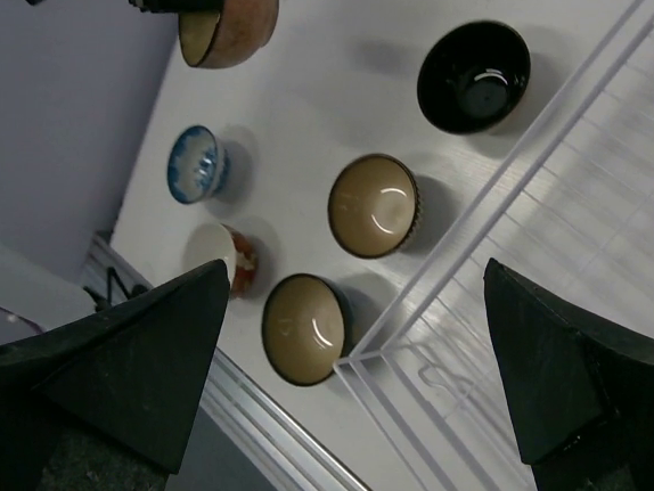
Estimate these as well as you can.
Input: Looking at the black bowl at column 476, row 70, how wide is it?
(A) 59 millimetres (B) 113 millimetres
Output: B
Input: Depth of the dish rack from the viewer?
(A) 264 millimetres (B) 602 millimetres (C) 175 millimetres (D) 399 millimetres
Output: D
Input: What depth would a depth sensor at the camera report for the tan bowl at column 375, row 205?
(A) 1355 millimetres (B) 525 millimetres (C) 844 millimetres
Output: B
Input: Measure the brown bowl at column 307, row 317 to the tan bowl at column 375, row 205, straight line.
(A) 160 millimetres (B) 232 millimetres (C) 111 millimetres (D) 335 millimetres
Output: A
